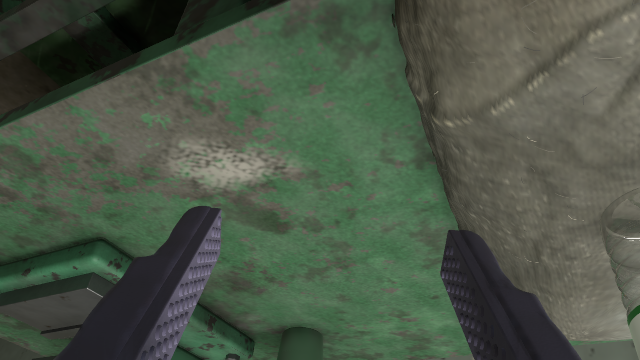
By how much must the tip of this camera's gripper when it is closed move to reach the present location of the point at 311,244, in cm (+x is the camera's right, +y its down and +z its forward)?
(-1.3, 4.6, 35.5)

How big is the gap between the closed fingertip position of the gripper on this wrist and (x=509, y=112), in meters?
0.150

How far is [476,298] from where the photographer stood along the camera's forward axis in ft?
0.428

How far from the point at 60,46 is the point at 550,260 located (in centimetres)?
120.0

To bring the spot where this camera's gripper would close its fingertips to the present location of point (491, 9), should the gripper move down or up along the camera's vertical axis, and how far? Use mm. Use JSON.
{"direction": "up", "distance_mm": 100}

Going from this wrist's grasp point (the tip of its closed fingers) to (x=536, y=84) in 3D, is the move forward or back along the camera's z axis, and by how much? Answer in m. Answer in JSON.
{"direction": "forward", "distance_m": 0.082}

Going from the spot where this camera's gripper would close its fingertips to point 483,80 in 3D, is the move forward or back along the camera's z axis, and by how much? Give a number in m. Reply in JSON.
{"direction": "forward", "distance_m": 0.100}

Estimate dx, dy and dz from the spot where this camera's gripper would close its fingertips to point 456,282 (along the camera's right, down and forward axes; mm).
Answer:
(36, 10, -18)

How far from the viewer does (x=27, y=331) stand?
2.600ft

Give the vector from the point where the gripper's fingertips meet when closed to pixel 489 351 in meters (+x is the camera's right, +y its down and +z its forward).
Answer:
(0.035, 0.020, -0.049)

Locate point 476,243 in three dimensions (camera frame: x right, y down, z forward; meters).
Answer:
(0.048, 0.019, 0.153)

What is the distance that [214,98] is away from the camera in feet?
1.221

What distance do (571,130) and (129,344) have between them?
24.3cm

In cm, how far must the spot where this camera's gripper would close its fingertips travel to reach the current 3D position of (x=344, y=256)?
37.5

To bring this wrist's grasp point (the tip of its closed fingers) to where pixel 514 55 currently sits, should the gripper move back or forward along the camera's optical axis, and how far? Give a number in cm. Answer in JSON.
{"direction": "forward", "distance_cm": 7.9}

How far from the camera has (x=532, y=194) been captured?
31.5 centimetres

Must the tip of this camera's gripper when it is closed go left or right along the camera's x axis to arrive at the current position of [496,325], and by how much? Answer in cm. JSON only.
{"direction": "right", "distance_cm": 3.6}

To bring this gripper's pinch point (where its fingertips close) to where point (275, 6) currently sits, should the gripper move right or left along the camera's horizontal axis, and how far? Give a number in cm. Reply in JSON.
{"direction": "left", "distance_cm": 3.1}

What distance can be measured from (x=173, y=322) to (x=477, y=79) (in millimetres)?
212

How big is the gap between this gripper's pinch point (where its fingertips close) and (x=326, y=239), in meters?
0.348
